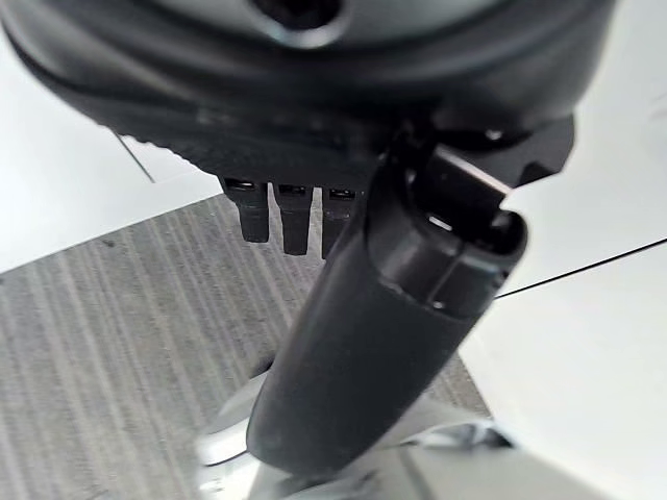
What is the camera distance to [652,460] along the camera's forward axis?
329 millimetres

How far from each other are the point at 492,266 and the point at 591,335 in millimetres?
382

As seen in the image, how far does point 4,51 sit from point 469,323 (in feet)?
1.609

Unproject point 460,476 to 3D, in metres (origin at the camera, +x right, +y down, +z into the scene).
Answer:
(0.033, 0.061, 0.092)

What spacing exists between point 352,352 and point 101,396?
646 millimetres

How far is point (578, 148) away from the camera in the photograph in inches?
10.58

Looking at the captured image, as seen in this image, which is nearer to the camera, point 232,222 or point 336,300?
point 336,300

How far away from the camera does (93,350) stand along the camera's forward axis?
540 millimetres

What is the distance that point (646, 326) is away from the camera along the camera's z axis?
0.919ft

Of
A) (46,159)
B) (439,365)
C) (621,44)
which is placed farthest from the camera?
(46,159)

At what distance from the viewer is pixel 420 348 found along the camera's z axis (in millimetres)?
61

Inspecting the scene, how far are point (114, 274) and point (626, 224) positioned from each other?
2.351 ft

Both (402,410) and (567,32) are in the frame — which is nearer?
(567,32)

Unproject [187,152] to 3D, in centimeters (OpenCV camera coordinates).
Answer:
(-3.4, -2.3, 6.8)

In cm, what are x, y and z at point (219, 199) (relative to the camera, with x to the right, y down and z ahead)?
(-25.1, -12.5, 62.7)

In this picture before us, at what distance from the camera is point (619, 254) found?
0.275 m

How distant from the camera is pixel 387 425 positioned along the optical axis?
7.5cm

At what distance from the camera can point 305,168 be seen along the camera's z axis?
70mm

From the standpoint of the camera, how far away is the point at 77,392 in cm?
52.4

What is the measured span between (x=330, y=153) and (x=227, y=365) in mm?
575

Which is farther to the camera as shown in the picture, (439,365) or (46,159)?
(46,159)

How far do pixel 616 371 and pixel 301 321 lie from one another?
0.402 metres

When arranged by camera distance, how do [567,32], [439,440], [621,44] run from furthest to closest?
[621,44], [439,440], [567,32]
